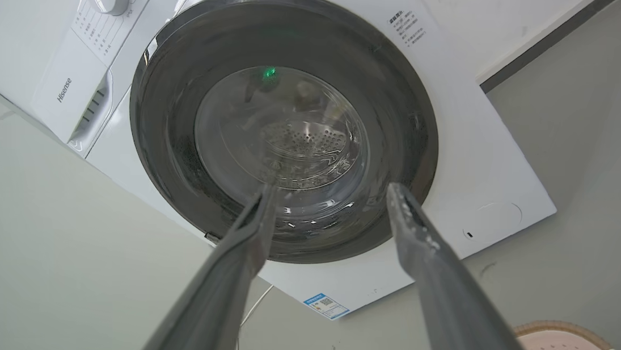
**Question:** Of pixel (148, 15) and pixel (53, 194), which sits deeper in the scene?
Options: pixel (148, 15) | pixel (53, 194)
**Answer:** pixel (53, 194)

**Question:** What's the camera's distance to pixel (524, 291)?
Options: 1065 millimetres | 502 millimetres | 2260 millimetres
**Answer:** 502 millimetres

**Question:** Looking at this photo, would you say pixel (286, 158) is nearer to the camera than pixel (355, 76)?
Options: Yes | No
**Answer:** No

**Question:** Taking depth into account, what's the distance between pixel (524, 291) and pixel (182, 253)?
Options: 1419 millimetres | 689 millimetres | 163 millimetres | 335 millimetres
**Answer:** 1419 millimetres

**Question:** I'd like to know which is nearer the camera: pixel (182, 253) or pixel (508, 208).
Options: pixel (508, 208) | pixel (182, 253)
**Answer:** pixel (508, 208)

